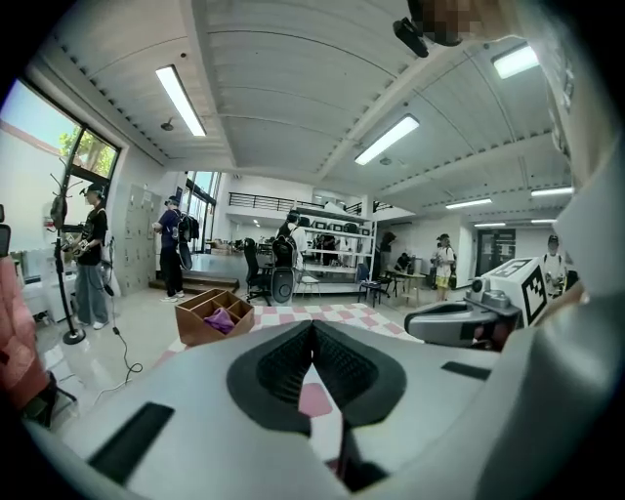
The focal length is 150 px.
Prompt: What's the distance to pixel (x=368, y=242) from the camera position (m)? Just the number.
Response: 3.630

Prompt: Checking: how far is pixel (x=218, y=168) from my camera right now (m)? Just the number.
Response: 2.720

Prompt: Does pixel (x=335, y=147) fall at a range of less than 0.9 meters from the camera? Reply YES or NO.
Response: NO

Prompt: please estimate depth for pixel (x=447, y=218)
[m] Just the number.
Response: 3.960

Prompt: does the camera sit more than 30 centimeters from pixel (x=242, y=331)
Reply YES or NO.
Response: YES

